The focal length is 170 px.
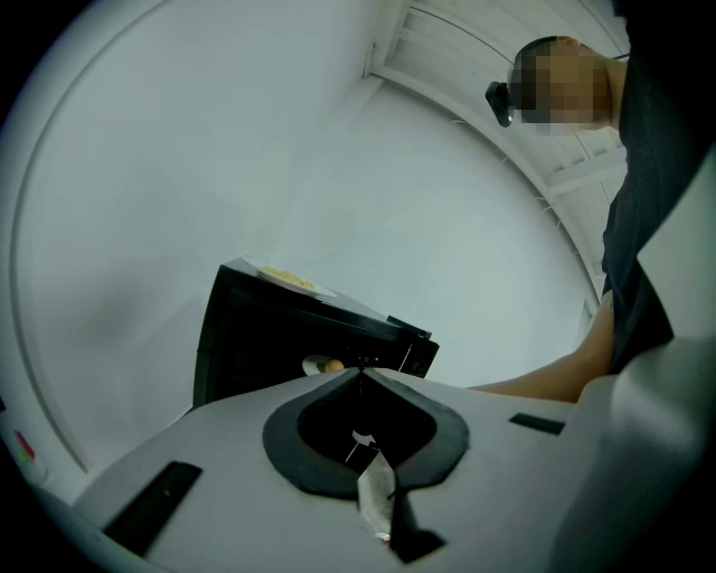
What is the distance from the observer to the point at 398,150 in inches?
38.26

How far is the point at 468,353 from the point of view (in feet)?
3.647

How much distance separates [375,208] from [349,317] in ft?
2.914

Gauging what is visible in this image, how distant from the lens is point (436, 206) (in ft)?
3.363

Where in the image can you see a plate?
(289,278)

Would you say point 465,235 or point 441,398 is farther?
point 465,235

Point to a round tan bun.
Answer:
(333, 365)

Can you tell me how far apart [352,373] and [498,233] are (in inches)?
62.30

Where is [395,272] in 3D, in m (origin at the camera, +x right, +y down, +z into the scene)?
(0.221, -0.080, 1.011)

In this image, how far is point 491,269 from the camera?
1106 mm

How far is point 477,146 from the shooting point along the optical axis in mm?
1046

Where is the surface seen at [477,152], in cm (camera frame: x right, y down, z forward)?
(101.5, -114.6, 105.0)

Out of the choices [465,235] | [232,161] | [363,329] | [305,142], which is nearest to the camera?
[363,329]

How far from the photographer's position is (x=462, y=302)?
108.4cm

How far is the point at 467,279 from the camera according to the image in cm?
108.1

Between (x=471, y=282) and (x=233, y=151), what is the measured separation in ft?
5.300

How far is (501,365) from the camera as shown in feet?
3.855

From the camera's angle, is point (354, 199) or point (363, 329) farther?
point (354, 199)

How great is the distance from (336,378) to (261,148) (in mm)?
1175
